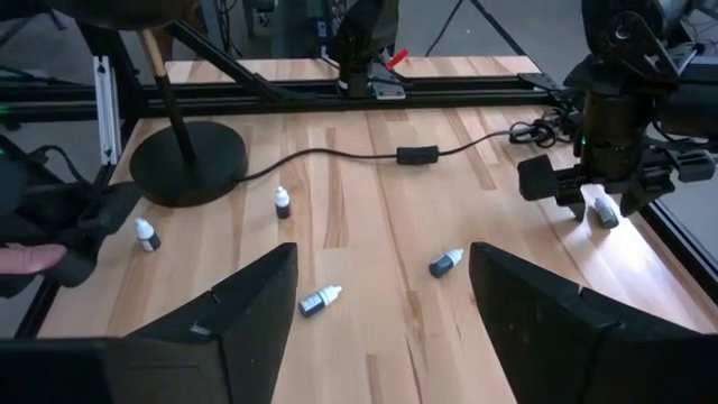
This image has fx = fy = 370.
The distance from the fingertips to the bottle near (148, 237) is 39.0 centimeters.
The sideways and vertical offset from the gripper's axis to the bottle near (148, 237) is 24.7 centimeters to the left and 12.8 centimeters down.
